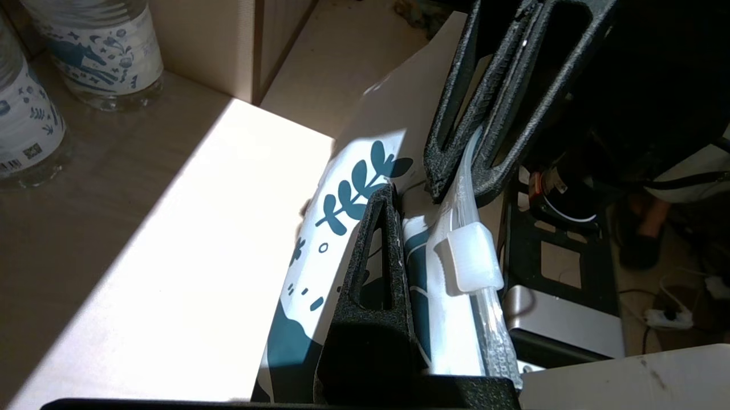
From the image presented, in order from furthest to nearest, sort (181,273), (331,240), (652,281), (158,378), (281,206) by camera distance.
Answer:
(652,281), (281,206), (181,273), (158,378), (331,240)

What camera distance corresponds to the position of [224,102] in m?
0.33

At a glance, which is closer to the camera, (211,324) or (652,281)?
(211,324)

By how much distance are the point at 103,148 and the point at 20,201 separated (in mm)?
60

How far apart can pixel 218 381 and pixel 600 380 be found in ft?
0.86

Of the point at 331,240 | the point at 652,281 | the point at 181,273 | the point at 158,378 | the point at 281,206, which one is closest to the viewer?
the point at 331,240

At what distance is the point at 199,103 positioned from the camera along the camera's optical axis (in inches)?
12.53

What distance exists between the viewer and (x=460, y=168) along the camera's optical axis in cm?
9.3

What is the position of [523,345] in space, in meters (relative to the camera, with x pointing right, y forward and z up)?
(0.171, 0.405, -0.148)

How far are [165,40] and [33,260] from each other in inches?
7.39

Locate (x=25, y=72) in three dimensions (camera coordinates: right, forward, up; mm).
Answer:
(-192, 207, 78)

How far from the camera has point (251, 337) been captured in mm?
242

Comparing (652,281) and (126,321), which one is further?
(652,281)

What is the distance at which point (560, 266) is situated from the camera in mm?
464

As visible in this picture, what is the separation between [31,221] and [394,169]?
249mm

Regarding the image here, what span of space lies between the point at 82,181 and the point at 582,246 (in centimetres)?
54.3

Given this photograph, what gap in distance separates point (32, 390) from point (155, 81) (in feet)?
0.72

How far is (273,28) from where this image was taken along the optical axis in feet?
1.07

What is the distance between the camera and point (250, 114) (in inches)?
12.95

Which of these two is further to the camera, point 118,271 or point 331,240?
point 118,271

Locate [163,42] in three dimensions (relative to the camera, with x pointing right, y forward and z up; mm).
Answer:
(-165, 298, 137)

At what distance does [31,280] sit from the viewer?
219 millimetres

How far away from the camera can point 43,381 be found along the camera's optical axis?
0.20 metres
